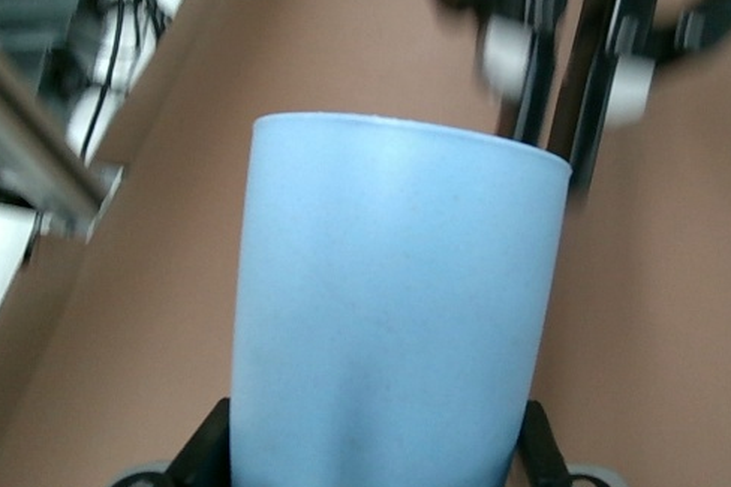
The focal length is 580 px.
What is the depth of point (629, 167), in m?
0.56
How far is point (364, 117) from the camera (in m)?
0.10
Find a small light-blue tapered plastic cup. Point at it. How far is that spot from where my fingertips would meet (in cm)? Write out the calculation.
Where the fingertips would meet: at (380, 422), depth ≈ 16.4 cm
Small light-blue tapered plastic cup: at (400, 240), depth ≈ 10.4 cm
Ahead = object depth - fingertip depth = 10.4 - 16.4 = -6.0 cm
Right of the fingertips ≈ 0.7 cm
Down from the fingertips ≈ -5.5 cm
Distance = sqrt(ahead^2 + right^2 + down^2) = sqrt((-6.0)^2 + 0.7^2 + (-5.5)^2) = 8.2 cm
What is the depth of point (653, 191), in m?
0.55
